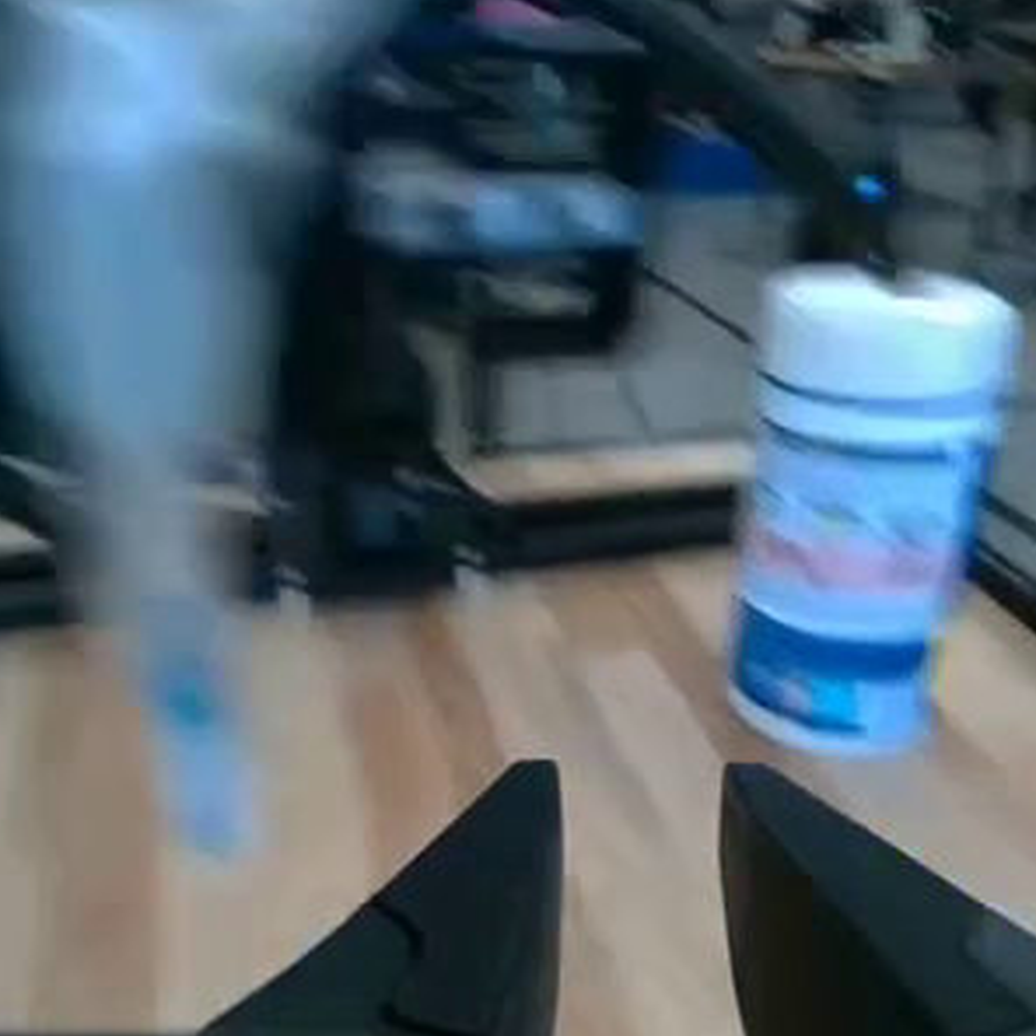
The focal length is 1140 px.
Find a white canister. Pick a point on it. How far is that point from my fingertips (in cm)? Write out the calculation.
Where the fingertips would meet: pixel (641, 808), depth ~ 10.9 cm
White canister: pixel (887, 369), depth ~ 46.8 cm
Forward = object depth - fingertip depth = 46.8 - 10.9 = 35.9 cm
Right of the fingertips ~ 13.6 cm
Down from the fingertips ~ -11.9 cm
Straight-line distance = sqrt(forward**2 + right**2 + down**2) = sqrt(35.9**2 + 13.6**2 + (-11.9)**2) = 40.2 cm
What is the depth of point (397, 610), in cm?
68.2
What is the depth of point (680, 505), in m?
0.78
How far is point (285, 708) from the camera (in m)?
0.59
